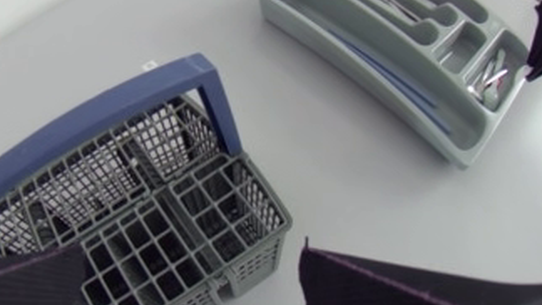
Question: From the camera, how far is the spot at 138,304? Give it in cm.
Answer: 20.9 centimeters.

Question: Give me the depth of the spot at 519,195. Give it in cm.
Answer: 38.2 centimeters.

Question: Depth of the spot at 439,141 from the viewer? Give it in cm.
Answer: 37.6 centimeters.

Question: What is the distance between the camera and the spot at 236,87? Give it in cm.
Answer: 45.0 centimeters.

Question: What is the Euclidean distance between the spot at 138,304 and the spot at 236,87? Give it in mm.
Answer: 298 millimeters.

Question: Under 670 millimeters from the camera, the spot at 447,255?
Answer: Yes.

